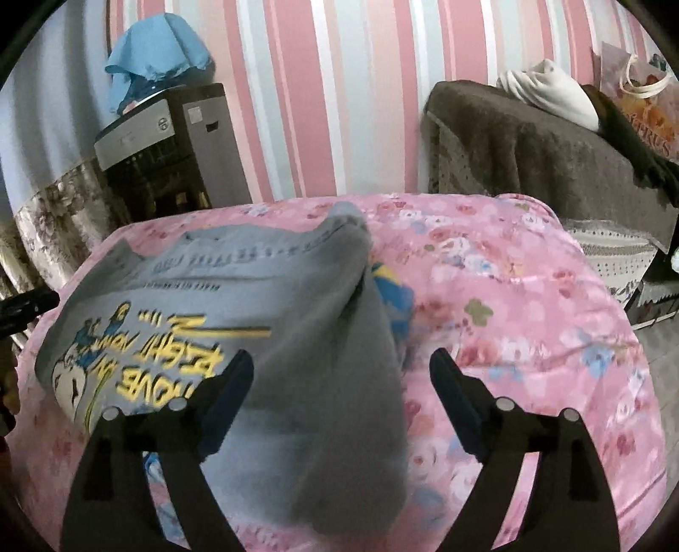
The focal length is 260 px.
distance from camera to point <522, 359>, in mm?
about 163 millimetres
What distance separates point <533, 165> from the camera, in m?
about 0.319 metres
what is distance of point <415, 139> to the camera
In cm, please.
about 73.8 centimetres
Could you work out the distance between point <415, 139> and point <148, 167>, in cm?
about 81.2 centimetres
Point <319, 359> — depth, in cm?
about 15.1 centimetres
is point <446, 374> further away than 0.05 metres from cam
yep
